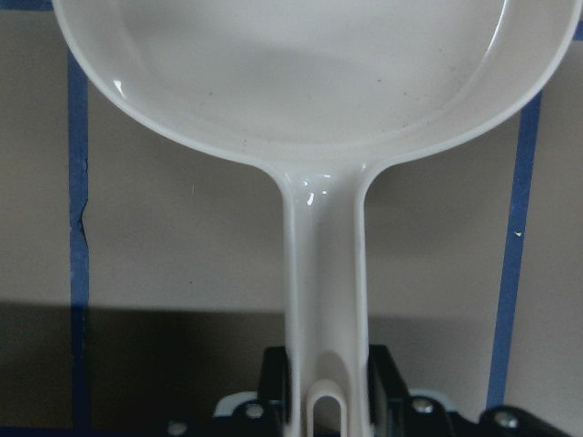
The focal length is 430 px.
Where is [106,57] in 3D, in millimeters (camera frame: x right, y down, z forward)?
(-78, -68, 180)

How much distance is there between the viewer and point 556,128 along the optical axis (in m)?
0.227

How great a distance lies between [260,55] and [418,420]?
0.163 m

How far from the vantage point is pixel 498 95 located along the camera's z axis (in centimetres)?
18.8

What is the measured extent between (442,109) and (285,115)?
74 millimetres

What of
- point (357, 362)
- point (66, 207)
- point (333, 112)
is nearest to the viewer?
point (357, 362)

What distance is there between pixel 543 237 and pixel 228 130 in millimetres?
179

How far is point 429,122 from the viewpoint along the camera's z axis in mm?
197

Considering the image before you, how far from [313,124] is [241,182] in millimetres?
54

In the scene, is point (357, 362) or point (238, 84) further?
point (238, 84)

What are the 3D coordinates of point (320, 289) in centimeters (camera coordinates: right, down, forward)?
(1.1, 2.6, 15.8)

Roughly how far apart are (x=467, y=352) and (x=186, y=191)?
0.182m

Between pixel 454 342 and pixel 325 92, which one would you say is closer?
pixel 325 92

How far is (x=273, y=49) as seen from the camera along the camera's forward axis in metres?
0.199

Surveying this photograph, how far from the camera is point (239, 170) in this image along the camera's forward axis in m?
0.228

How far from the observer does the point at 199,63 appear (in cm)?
19.8

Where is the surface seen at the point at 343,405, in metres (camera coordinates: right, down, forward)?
(0.018, 0.065, 0.147)

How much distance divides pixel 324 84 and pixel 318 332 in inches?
4.48

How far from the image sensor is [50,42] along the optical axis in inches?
8.64

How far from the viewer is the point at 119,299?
236mm

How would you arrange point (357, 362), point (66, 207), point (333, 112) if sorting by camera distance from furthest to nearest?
point (66, 207)
point (333, 112)
point (357, 362)

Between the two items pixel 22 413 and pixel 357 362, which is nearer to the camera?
pixel 357 362

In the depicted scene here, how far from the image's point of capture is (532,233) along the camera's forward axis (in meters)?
0.234
